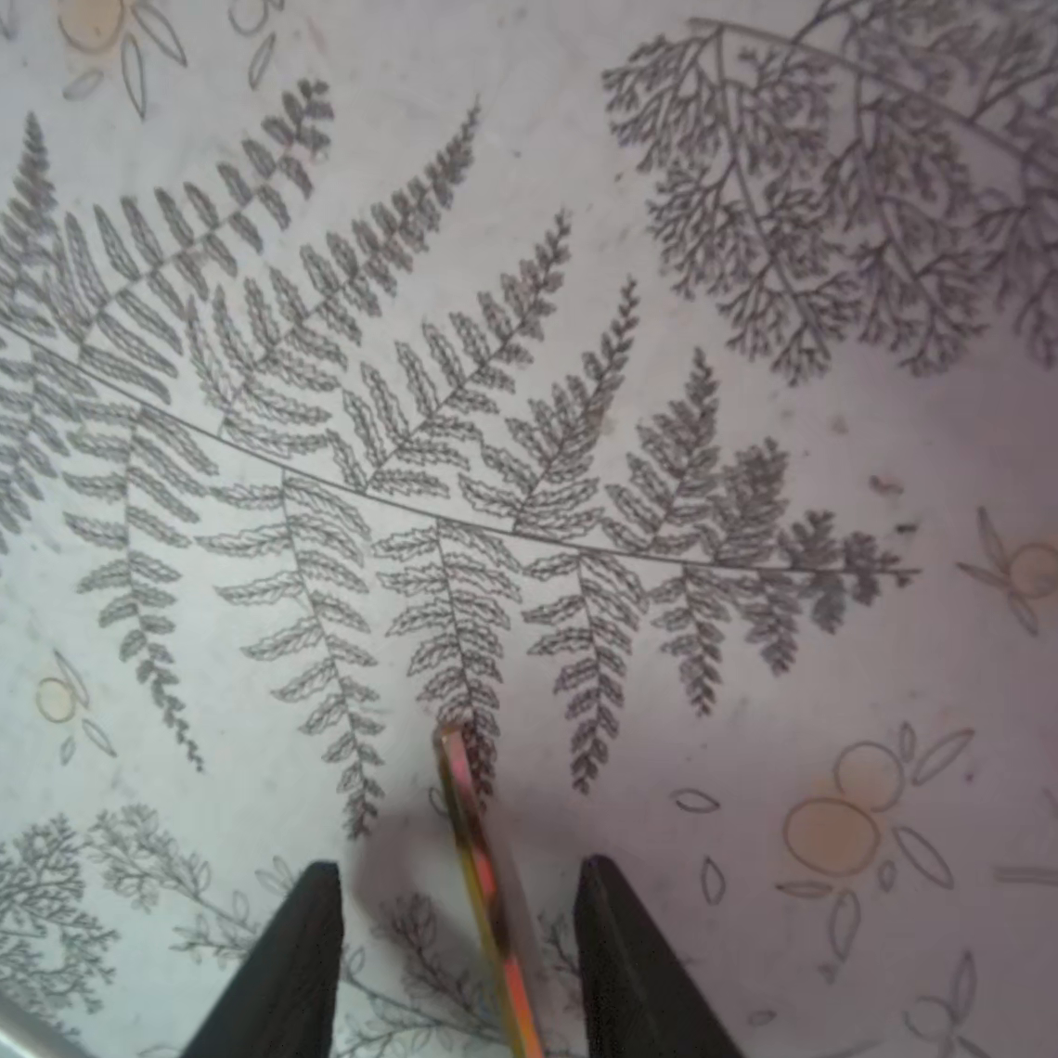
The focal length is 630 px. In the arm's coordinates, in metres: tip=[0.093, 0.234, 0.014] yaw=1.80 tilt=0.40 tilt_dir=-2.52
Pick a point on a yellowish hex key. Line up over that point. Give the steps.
Yellowish hex key: pixel (489, 926)
Where the gripper would land: (457, 881)
Gap right in the image ~ 0.005 m
Gap up in the image ~ -0.005 m
Image right, in the arm's axes = (cos(yaw), sin(yaw)) = (cos(1.80), sin(1.80)) = (-0.227, 0.974)
Image up, in the arm's axes = (-sin(yaw), cos(yaw)) = (-0.974, -0.227)
Move = gap right * image right + gap up * image up = 0.005 * (-0.227, 0.974) + (-0.005) * (-0.974, -0.227) = (0.004, 0.006) m
Target = tip + move = (0.093, 0.234) + (0.004, 0.006) = (0.097, 0.240) m
Length of the move = sqrt(0.004**2 + 0.006**2) = 0.007 m
Already lined up (within 0.02 m)? 0.007 < 0.02, so yes
